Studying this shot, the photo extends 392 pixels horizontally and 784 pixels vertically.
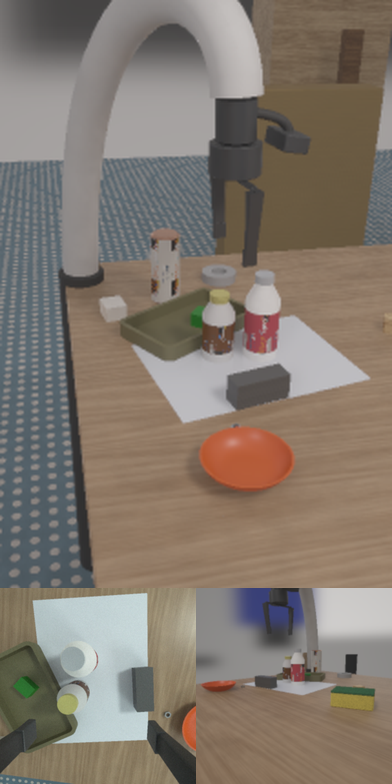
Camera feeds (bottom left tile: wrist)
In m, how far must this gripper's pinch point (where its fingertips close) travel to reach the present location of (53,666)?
0.225

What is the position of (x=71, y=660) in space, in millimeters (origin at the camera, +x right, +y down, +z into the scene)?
(-33, -31, 198)

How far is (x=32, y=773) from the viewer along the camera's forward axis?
0.382 metres

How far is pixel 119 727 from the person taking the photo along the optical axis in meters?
0.356

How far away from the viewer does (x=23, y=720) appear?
35.9 cm

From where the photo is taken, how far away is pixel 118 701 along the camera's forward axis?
0.347 m

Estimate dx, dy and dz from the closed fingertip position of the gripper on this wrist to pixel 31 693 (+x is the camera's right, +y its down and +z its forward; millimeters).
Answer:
(-131, -25, 182)

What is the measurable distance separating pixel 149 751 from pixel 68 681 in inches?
9.54

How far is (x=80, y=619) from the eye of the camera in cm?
32.4

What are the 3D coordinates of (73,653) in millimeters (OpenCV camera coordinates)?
(-30, -41, 197)

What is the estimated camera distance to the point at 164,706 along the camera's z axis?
34.5 centimetres

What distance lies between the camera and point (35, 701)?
0.351 m

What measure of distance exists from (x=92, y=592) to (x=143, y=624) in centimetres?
12.0

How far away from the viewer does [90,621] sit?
324 mm

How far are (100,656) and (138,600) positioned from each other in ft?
0.438

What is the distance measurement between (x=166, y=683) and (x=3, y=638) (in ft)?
1.176

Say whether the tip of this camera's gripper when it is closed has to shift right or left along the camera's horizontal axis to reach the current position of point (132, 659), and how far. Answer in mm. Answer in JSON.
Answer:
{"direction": "right", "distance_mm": 77}

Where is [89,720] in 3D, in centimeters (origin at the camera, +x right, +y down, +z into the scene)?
(-2.0, 7.6, 35.6)

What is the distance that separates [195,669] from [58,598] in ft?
1.039

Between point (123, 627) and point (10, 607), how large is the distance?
23.2cm

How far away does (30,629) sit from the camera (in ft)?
1.087
